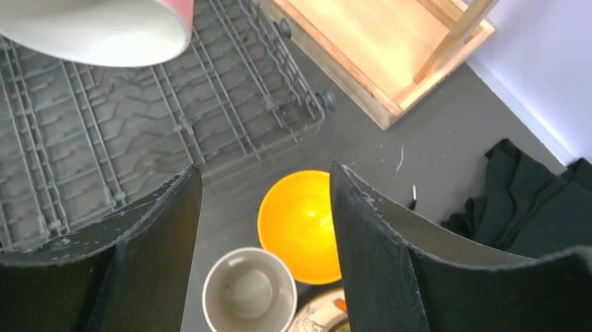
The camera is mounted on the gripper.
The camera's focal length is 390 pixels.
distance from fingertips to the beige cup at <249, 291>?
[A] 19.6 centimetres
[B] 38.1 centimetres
[B] 38.1 centimetres
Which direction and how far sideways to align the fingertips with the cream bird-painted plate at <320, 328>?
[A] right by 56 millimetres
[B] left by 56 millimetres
[A] right by 56 millimetres
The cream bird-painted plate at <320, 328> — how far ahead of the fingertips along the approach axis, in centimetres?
2.0 centimetres
